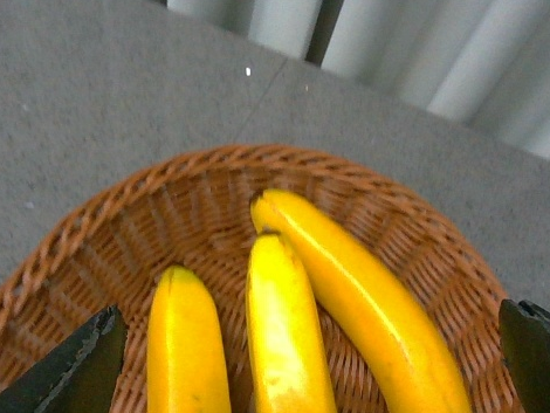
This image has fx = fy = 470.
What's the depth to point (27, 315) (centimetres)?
20.5 cm
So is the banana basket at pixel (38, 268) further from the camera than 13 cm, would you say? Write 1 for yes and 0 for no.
1
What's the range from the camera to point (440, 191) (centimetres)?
40.2 cm
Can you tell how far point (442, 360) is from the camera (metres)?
0.241 m
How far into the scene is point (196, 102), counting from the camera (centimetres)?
40.1 cm
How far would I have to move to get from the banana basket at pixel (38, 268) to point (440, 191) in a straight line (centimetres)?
31.8 cm
